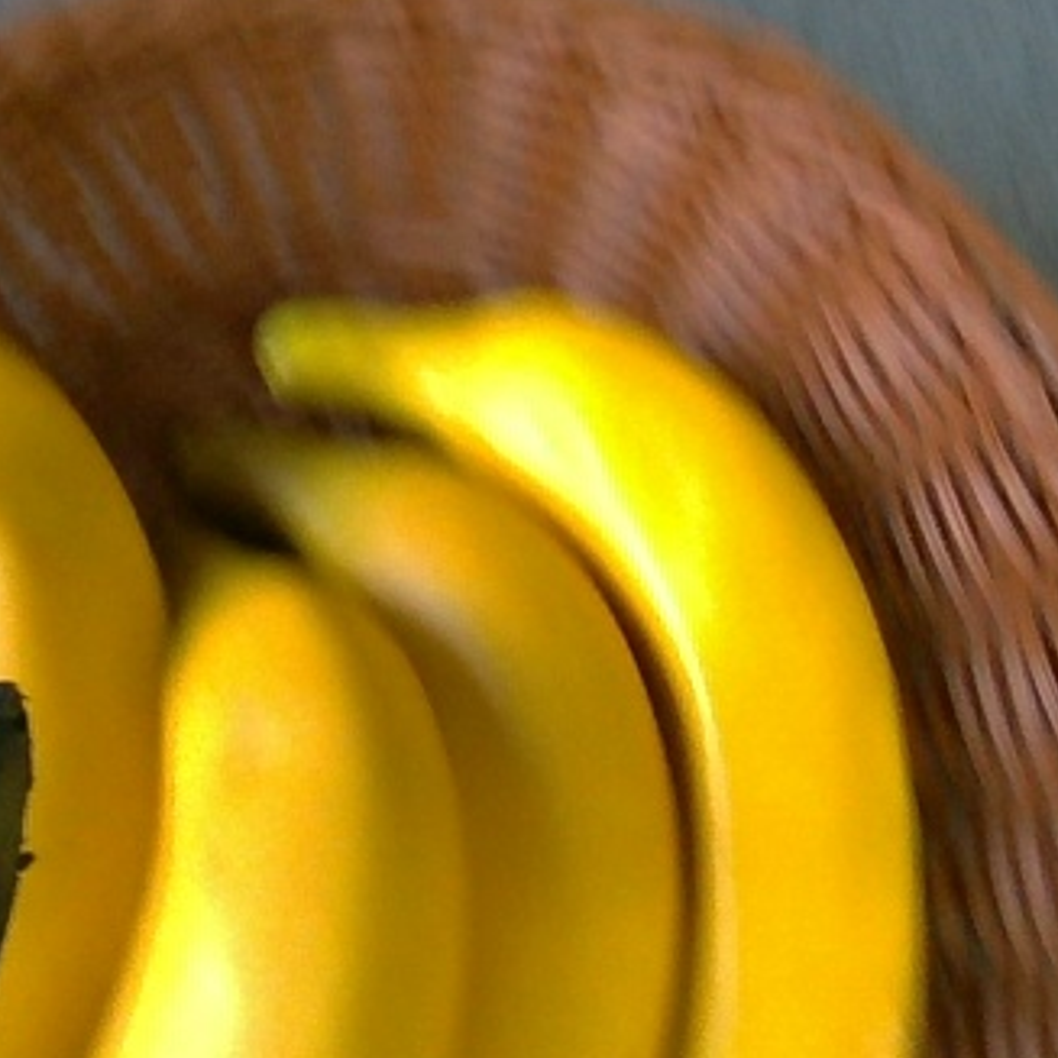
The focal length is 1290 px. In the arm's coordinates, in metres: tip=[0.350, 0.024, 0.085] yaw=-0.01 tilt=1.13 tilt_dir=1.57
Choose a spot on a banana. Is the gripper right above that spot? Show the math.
Banana: pixel (629, 441)
Going straight down, the gripper lands at: (504, 967)
Offset right in the picture ≈ 0.019 m
Offset up in the picture ≈ 0.075 m
Picture right, in the arm's axes = (cos(yaw), sin(yaw)) = (cos(-0.01), sin(-0.01)) = (1.000, -0.010)
Picture up, in the arm's axes = (-sin(yaw), cos(yaw)) = (0.010, 1.000)
Move = offset right × picture right + offset up × picture up = 0.019 × (1.000, -0.010) + 0.075 × (0.010, 1.000) = (0.020, 0.075) m
Goal = tip + move = (0.350, 0.024) + (0.020, 0.075) = (0.370, 0.099) m
Distance to move = √(0.020² + 0.075²) = 0.078 m
Lined up (within 0.02 m)? 0.078 ≥ 0.02, so no
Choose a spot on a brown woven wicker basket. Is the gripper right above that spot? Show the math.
Brown woven wicker basket: pixel (415, 118)
Going straight down, the gripper lands at: (504, 967)
Offset right in the picture ≈ -0.015 m
Offset up in the picture ≈ 0.139 m
Picture right, in the arm's axes = (cos(yaw), sin(yaw)) = (cos(-0.01), sin(-0.01)) = (1.000, -0.010)
Picture up, in the arm's axes = (-sin(yaw), cos(yaw)) = (0.010, 1.000)
Move = offset right × picture right + offset up × picture up = -0.015 × (1.000, -0.010) + 0.139 × (0.010, 1.000) = (-0.014, 0.139) m
Goal = tip + move = (0.350, 0.024) + (-0.014, 0.139) = (0.336, 0.163) m
Distance to move = √((-0.014)² + 0.139²) = 0.140 m
Lined up (within 0.02 m)? 0.140 ≥ 0.02, so no
